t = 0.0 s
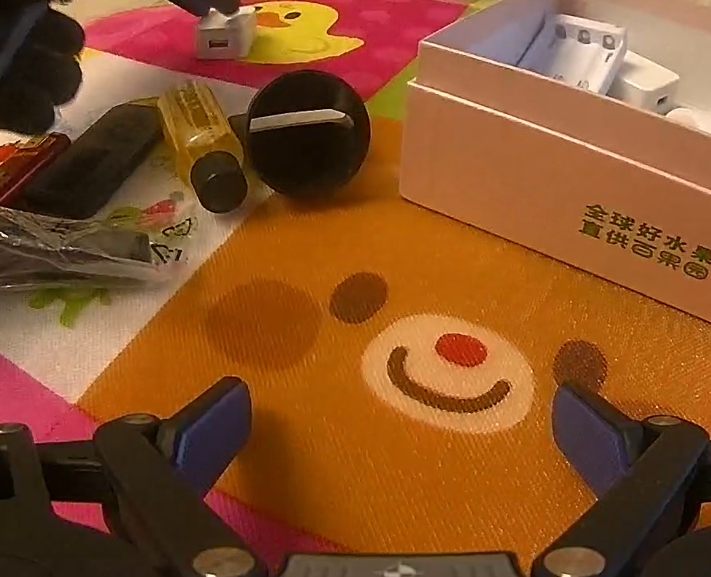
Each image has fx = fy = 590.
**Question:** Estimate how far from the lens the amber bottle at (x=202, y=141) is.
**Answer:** Close to 22.2 centimetres.

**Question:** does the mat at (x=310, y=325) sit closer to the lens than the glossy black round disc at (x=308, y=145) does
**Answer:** yes

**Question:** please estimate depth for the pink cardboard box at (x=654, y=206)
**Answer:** Its depth is about 17.4 centimetres.

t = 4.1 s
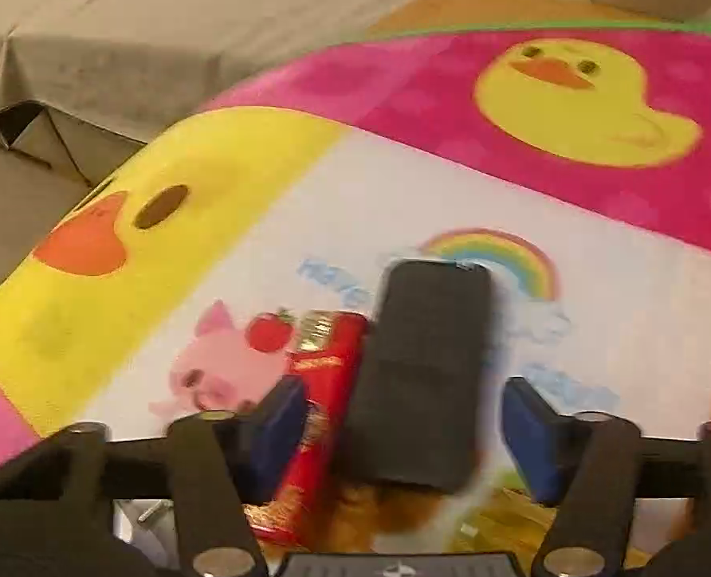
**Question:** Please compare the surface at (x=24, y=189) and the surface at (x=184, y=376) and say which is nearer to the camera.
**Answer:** The closer one is the surface at (x=184, y=376).

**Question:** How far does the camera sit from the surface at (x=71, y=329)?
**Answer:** Roughly 23.0 centimetres from the viewpoint.

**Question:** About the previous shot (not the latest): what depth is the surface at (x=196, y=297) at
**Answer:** The camera is 19.8 centimetres from the surface at (x=196, y=297).

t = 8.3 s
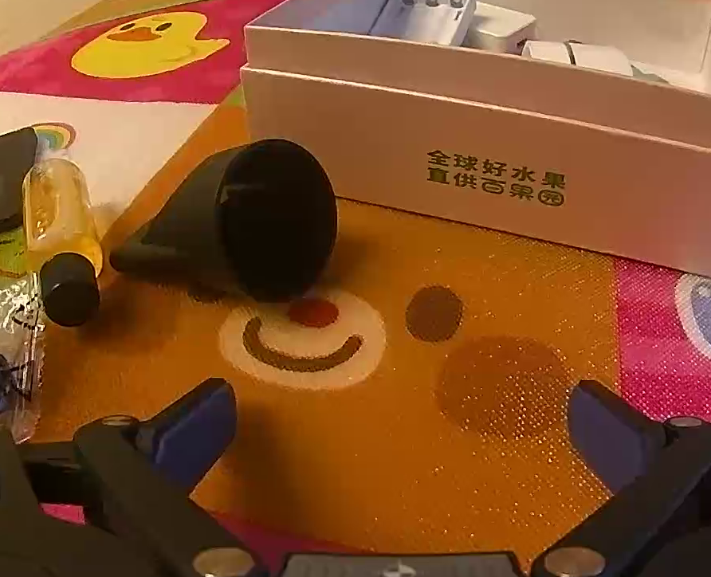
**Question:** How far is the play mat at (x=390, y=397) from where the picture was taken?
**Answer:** It's about 16.4 centimetres away.

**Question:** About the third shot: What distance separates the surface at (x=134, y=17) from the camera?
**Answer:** It's roughly 42.1 centimetres from the lens.

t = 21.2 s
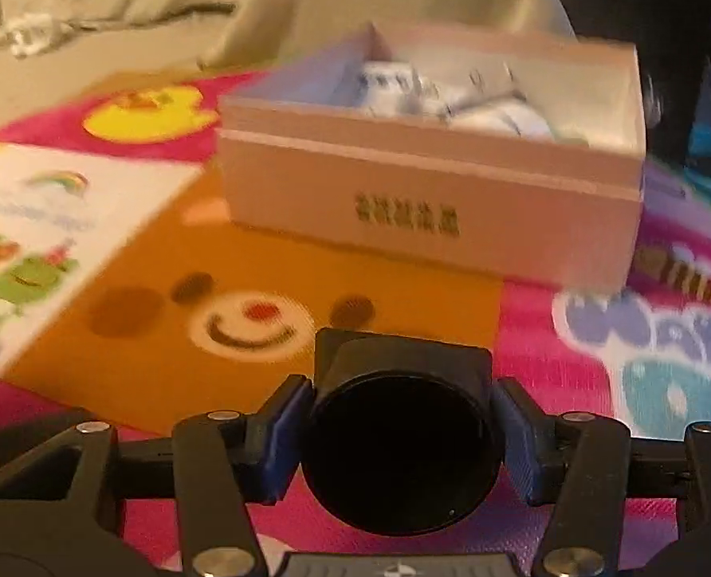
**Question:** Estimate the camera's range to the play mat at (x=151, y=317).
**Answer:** I'd estimate 24.8 centimetres.

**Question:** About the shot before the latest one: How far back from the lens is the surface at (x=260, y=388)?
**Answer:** Its depth is about 16.9 centimetres.

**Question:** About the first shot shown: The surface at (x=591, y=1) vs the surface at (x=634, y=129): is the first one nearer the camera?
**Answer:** no

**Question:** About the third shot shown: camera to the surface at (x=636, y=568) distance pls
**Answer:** Somewhere near 5.6 centimetres.

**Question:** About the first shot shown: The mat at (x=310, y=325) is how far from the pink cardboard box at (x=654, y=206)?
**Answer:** Roughly 11.8 centimetres.

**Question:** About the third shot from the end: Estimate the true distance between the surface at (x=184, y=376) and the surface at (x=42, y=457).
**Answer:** roughly 12.8 centimetres

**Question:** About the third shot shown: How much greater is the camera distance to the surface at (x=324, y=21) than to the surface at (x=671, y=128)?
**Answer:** Something like 9.0 centimetres.

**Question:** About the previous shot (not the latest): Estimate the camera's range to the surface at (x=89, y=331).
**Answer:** About 18.6 centimetres.

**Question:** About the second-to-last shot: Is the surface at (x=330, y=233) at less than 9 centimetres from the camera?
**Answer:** no

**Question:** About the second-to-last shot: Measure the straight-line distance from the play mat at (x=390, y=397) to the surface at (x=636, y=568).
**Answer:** It comes to 11.0 centimetres.

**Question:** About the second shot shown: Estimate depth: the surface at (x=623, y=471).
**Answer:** 7.5 centimetres or so.

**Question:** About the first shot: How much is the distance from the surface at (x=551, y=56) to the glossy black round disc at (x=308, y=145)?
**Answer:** 16.4 centimetres or so.

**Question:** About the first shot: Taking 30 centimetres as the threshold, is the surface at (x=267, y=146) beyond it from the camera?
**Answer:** no

